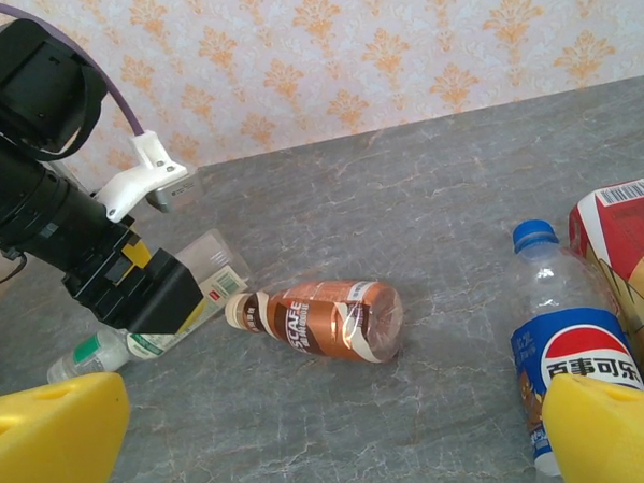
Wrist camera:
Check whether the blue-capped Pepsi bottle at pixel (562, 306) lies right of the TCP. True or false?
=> True
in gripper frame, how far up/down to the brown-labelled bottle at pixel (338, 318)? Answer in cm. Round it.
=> Down: 11 cm
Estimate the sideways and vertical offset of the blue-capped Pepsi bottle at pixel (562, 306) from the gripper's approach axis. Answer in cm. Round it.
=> Right: 14 cm, then down: 8 cm
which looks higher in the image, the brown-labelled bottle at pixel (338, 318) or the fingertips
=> The brown-labelled bottle at pixel (338, 318)
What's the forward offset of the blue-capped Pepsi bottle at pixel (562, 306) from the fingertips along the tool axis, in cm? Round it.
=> Approximately 14 cm
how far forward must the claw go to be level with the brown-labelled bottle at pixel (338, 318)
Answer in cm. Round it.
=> Approximately 17 cm
